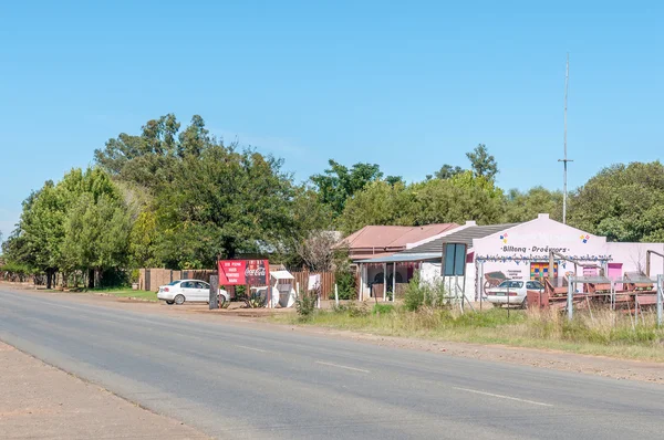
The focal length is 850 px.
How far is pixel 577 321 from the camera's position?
81.5 feet

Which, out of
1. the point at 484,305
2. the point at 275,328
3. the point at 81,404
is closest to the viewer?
the point at 81,404

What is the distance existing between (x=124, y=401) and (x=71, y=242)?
210 feet

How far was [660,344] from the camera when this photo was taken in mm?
21906

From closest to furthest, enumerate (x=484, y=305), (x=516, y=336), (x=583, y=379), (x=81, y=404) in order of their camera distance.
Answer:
(x=81, y=404) < (x=583, y=379) < (x=516, y=336) < (x=484, y=305)

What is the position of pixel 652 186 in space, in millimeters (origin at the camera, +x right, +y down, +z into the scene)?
(28534, -3006, 75812)

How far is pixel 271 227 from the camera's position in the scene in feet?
172

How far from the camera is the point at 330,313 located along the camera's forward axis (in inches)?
1377

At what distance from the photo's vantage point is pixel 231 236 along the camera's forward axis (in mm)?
50000

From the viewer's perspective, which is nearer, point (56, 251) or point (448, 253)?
point (448, 253)

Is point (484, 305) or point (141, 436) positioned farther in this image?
point (484, 305)

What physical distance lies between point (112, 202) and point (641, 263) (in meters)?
46.7

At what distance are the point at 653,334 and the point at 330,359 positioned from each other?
9476 millimetres

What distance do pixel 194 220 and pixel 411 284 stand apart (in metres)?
25.0

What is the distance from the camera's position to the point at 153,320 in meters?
34.0

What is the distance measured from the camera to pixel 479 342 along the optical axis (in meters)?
25.0

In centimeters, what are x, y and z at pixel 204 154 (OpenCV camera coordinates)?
(-814, -419, 5422)

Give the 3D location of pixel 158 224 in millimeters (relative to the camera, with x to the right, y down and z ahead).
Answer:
(-11260, 324, 55344)

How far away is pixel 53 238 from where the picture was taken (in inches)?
3125

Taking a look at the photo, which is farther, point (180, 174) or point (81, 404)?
point (180, 174)

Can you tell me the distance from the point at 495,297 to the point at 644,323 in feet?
57.8

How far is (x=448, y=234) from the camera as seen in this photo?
185 ft

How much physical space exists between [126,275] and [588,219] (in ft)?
134
